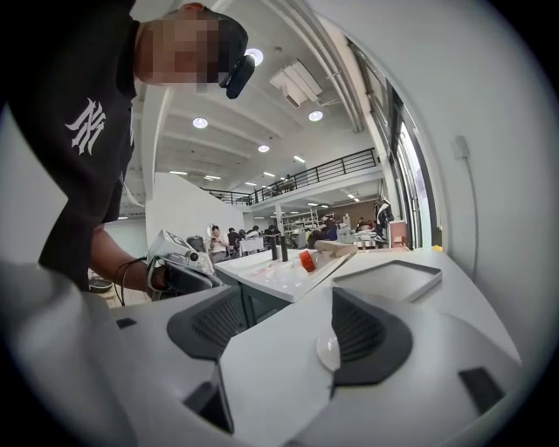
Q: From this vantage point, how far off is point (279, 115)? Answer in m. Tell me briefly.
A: The depth of point (279, 115) is 4.55 m.
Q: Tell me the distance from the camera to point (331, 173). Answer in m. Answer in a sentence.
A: Relative to the camera, point (331, 173) sits at a depth of 5.24 m.
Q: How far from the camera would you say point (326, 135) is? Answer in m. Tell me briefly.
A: The photo places point (326, 135) at a depth of 5.07 m.
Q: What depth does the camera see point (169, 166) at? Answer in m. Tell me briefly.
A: The camera is separated from point (169, 166) by 5.46 m.
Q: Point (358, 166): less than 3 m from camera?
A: No.
